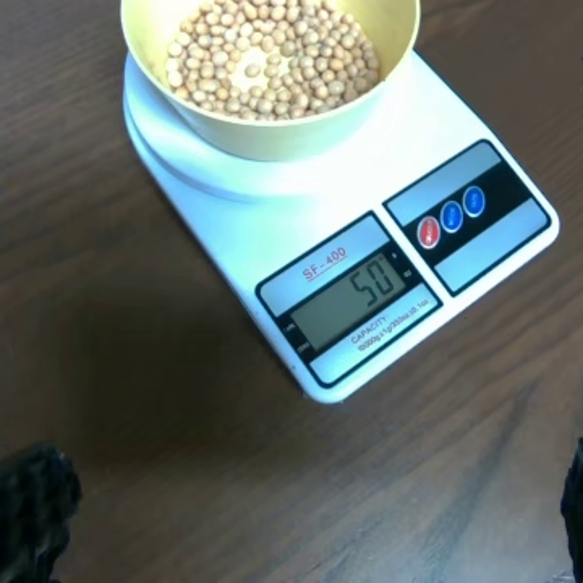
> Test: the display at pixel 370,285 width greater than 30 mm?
No.
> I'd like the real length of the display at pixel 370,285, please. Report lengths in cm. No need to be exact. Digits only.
5
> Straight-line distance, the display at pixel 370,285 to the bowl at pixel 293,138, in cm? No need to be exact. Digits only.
7
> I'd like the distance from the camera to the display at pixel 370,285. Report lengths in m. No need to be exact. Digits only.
0.24
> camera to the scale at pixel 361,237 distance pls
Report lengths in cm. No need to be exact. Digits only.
24
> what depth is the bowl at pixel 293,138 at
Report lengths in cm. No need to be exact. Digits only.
21
